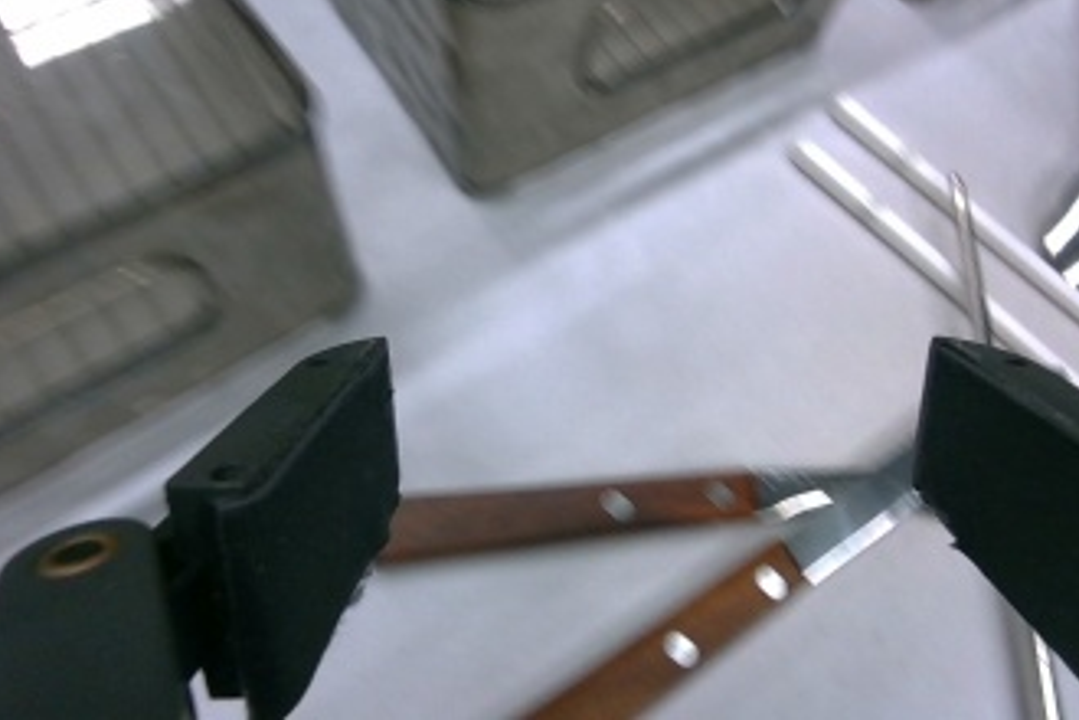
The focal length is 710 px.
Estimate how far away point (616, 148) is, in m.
0.23
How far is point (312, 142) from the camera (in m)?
0.14
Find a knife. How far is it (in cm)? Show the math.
Position in the image: (845, 528)
Endpoints: (716, 579), (752, 626)
Size in pixels = sqrt((752 - 716)^2 + (626 - 579)^2) = 59 px
Real size: about 1.4 cm
Depth = focal length * real size / size in pixels = 710 * 1.4 / 59 = 16.8 cm
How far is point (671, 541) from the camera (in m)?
0.18
